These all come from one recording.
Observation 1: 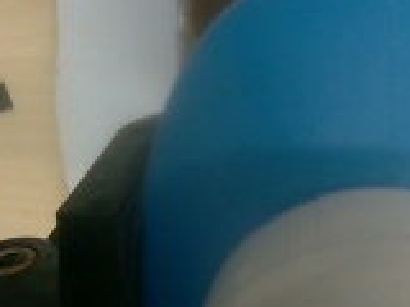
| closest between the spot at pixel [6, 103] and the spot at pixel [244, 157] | The spot at pixel [244, 157] |
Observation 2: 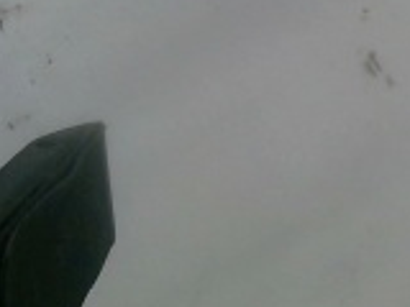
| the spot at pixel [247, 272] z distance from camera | 245 millimeters |
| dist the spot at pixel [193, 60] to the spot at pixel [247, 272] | 95 millimeters |
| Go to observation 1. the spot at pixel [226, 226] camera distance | 73 millimeters |
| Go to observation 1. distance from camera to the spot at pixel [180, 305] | 79 millimeters |
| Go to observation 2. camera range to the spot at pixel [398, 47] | 207 millimeters |
